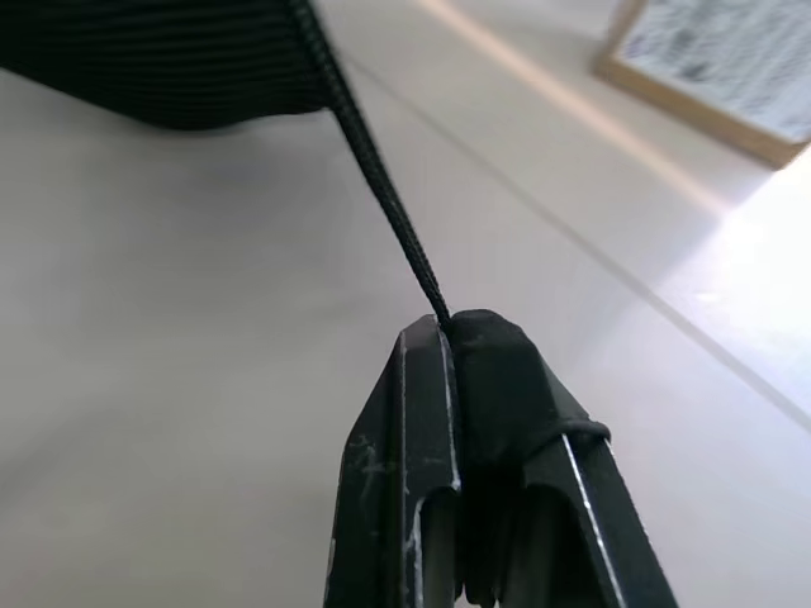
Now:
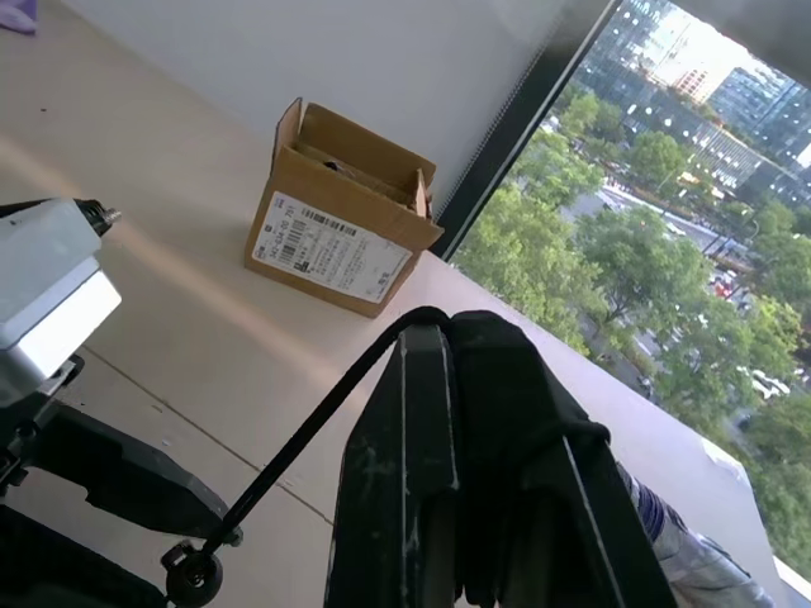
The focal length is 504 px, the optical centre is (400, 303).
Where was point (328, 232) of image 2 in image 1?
[771, 1]
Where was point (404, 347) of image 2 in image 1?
on the gripper
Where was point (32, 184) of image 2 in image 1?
out of view
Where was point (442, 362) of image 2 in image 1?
on the gripper
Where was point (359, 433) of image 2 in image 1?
on the gripper
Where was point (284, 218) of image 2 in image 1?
out of view
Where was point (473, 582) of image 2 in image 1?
on the gripper
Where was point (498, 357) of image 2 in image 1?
on the gripper
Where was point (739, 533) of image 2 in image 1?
out of view
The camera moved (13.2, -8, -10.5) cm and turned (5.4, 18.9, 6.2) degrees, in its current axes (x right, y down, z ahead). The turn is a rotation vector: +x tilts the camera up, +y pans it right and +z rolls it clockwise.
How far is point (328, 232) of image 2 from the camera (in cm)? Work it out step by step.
In image 1: (771, 1)
Lens distortion: small
Corrected for the turn = (771, 1) rotated by (-5.4, -18.9, -6.2) degrees = (524, 77)
Shift in x = 524 - 328 = 196 px
Pixels from centre = 524 - 400 = 124 px
Depth = (focal length * move right - pixels from centre * move ahead) / shift = (504 * 13.2 - 124 * (-10.5)) / 196 = (6652.8 - (-1302)) / 196 = 7954.8 / 196 = 40.6 cm
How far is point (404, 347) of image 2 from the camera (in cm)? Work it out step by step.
In image 1: it moves with the camera, so can't triangulate
Depth by eye ≈ 7.7 cm
